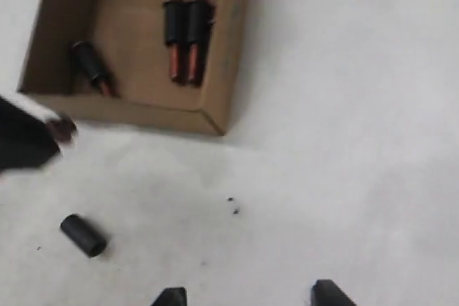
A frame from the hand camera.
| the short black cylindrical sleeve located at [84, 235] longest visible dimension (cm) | 4.0 |
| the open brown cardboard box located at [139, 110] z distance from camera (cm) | 29.3 |
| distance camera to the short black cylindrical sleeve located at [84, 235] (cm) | 31.9 |
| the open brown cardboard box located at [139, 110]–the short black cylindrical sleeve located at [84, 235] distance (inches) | 4.2 |
